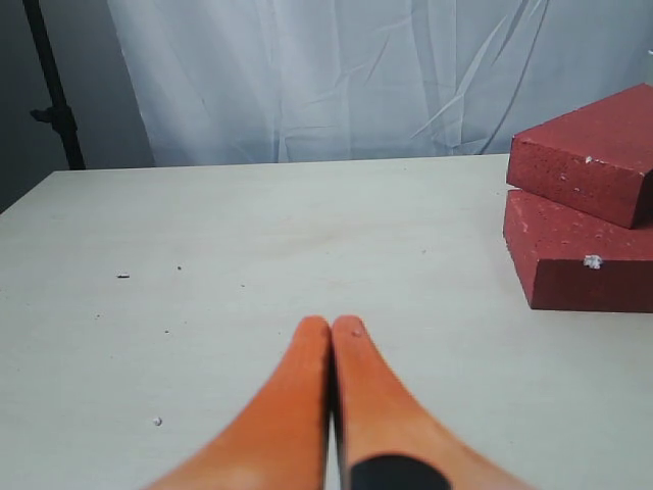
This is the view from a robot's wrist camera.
How far away does the dark stand seen at column 51, row 93 sit from the point where this was shot? Measure in metres. -> Roughly 0.709 m.
Need depth of the point at column 395, row 119 from the camera. Measure in metres. -> Roughly 0.707 m.
Using depth, how far is the point at column 493, row 386 from the dark stand seen at column 51, row 93? Measure in metres. -> Roughly 0.682 m.
Tell me how far into the scene the point at column 382, row 251 sits, measured from the camera. Measure in metres. -> Roughly 0.491 m.
distance from camera to the point at column 344, row 276? Measure in metres. -> Roughly 0.459 m.
What's the distance between the point at column 430, row 16 and the point at column 344, row 276? Measure in metres. -> Roughly 0.376 m.
Could you estimate how far the point at column 186, row 223 is from the camera? Measure in metres. -> Roughly 0.566 m.
how far apart the point at column 395, row 119 and the point at column 186, row 223
Measure in metres. -> Roughly 0.325 m.
